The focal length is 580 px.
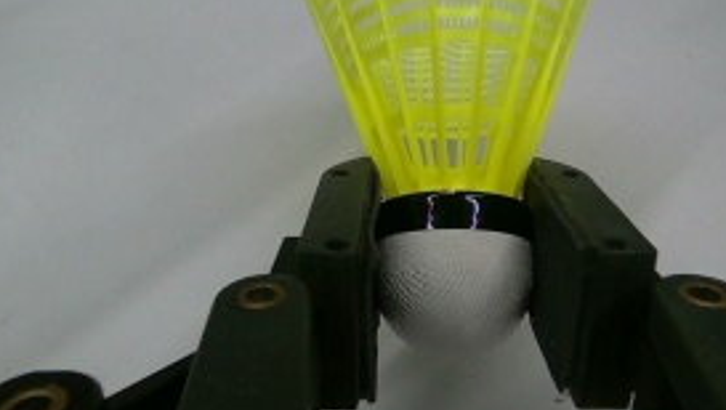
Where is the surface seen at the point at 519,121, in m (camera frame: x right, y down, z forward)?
(0.024, -0.013, 0.087)

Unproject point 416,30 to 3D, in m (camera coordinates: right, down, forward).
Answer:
(0.008, -0.025, 0.081)

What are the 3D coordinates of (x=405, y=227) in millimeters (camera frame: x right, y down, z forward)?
(6, 3, 82)

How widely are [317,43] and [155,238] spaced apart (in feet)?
0.252

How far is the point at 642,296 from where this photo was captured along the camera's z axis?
6.7cm

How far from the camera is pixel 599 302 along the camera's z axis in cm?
6.8

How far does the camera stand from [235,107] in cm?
16.6

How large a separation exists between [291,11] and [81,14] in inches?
2.57

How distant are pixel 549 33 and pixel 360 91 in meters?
0.030

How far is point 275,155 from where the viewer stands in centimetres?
15.6

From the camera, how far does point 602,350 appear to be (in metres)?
0.069

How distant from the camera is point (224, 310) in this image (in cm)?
7.1

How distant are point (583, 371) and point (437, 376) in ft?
0.183

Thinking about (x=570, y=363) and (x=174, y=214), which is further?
(x=174, y=214)

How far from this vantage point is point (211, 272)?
0.451ft

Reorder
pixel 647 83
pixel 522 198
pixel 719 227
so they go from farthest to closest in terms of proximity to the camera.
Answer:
pixel 647 83
pixel 719 227
pixel 522 198

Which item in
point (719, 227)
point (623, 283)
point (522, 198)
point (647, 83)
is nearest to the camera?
point (623, 283)

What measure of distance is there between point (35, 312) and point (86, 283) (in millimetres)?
12

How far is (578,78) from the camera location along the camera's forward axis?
16.9 centimetres

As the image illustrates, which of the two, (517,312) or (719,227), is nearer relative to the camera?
(517,312)

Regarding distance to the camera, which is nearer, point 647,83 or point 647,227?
point 647,227

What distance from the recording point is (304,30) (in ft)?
0.598

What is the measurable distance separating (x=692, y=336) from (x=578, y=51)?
0.136m
